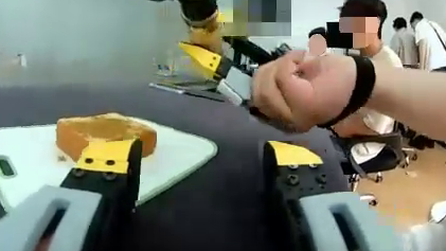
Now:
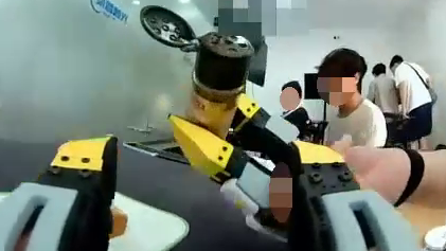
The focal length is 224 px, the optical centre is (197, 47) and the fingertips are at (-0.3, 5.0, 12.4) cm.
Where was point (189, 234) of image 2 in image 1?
[217, 153]
